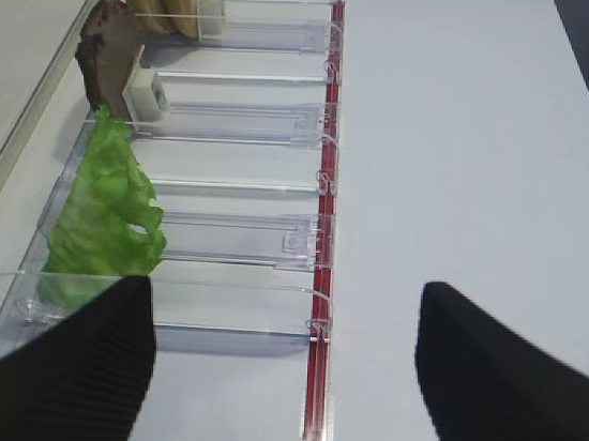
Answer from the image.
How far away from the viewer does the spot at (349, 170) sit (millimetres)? 359
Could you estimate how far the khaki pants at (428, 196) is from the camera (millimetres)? Khaki pants not visible
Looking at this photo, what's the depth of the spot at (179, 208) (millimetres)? 348
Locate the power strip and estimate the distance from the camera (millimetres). Not in view
